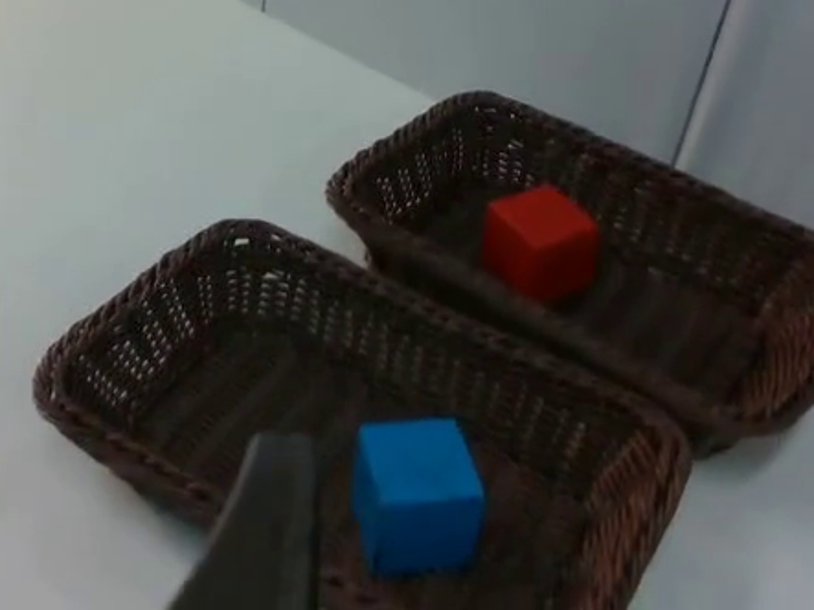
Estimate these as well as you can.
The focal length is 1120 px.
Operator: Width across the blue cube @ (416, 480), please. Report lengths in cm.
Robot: 6.5 cm.
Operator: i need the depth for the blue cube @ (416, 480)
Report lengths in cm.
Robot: 51.7 cm.
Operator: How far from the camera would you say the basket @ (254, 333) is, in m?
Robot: 0.662 m.
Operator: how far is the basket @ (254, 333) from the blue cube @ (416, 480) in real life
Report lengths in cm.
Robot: 17.2 cm.
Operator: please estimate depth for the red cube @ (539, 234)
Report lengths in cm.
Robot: 66.7 cm.
